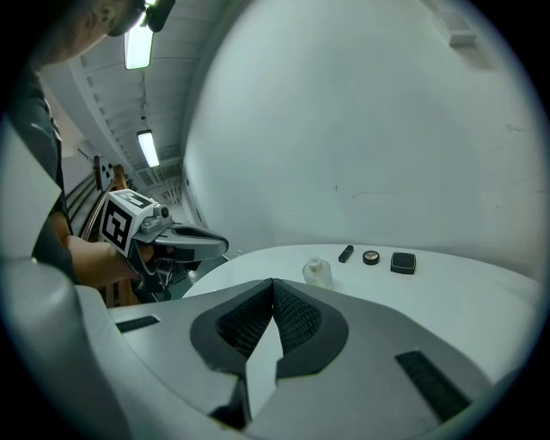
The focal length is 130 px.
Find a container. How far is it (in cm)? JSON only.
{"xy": [318, 271], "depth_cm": 27.4}
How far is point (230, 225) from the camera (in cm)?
135.8
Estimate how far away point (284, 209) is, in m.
0.648
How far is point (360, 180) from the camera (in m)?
0.350
